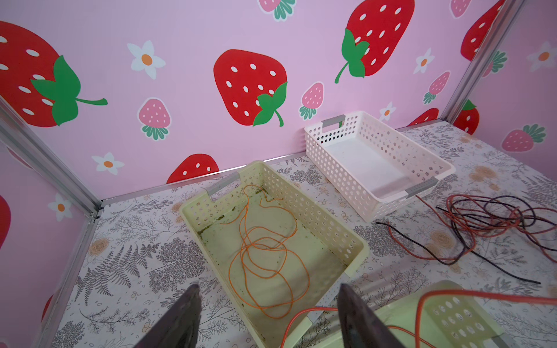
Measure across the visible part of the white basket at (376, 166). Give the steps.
Actual size ~ 22.4 cm
Edge pixels: (336, 188), (399, 132)
Apparent size = sqrt((399 - 336)**2 + (188 - 132)**2) = 84 px
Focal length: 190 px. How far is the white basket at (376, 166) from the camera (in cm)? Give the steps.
Depth = focal length * actual size / apparent size = 190 * 22.4 / 84 = 50.7 cm
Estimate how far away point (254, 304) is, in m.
0.330
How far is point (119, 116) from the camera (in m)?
0.433
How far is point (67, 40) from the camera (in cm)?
33.9
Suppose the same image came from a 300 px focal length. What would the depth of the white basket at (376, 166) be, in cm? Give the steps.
Depth = focal length * actual size / apparent size = 300 * 22.4 / 84 = 80.0 cm
